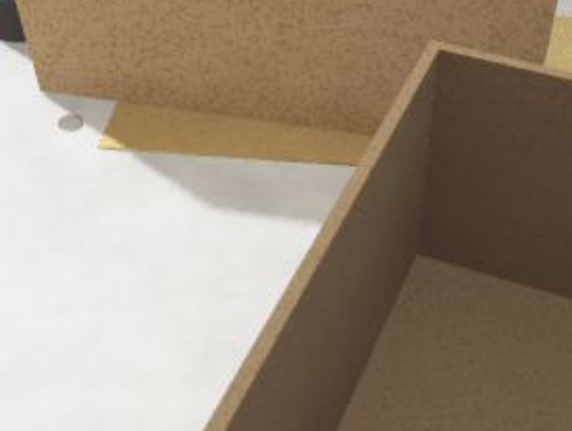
distance from camera to the point at <450, 317>:
0.56 m.
distance from camera to the point at <335, 75>:
0.66 m.
distance from camera to the point at <466, 40>:
0.61 m.
distance from camera to the point at <298, 194>:
0.65 m.
